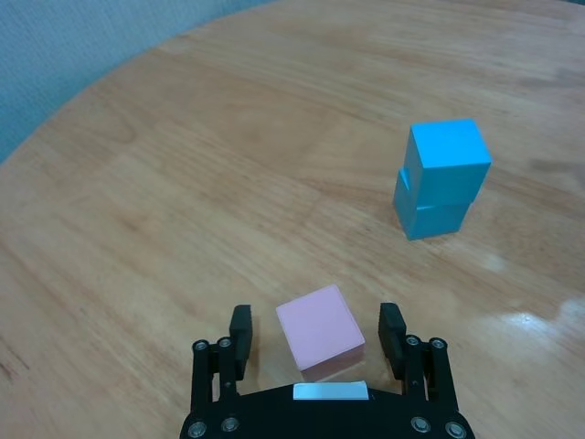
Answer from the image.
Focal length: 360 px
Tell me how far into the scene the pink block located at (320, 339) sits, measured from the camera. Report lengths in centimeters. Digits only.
15.2

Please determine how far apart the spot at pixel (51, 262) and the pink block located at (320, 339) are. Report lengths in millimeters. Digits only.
189

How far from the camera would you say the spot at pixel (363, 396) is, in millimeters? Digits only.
110

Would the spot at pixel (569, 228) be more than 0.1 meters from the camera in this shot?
yep

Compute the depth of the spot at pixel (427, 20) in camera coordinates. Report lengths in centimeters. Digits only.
34.2

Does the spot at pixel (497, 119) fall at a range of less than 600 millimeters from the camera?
yep

